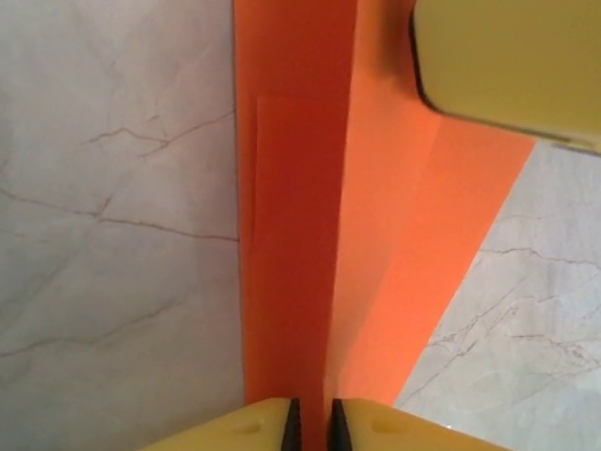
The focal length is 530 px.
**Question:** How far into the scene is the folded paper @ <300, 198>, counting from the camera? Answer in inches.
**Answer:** 3.4

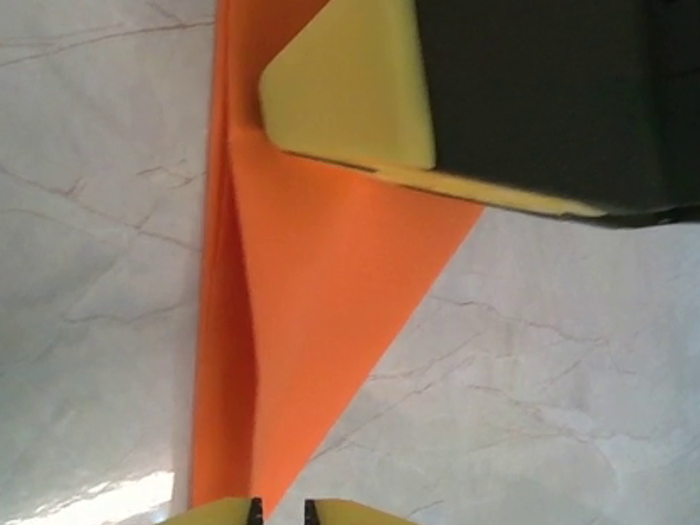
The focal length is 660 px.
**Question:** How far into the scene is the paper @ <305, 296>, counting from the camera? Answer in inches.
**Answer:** 5.9

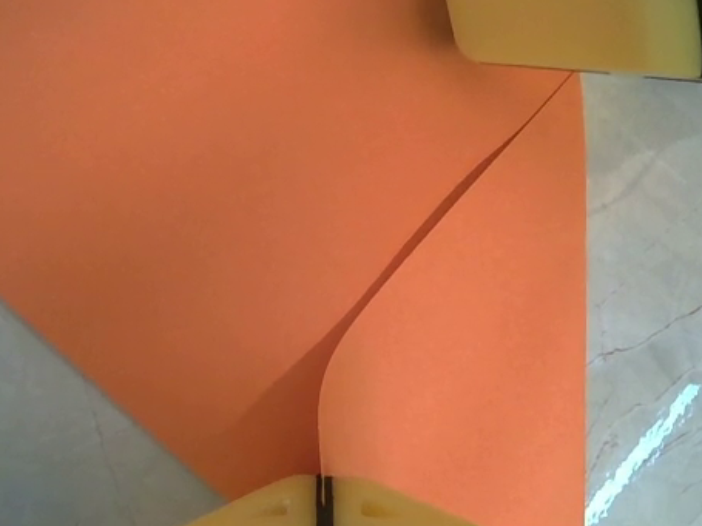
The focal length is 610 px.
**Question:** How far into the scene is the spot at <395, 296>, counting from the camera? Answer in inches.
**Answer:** 3.9

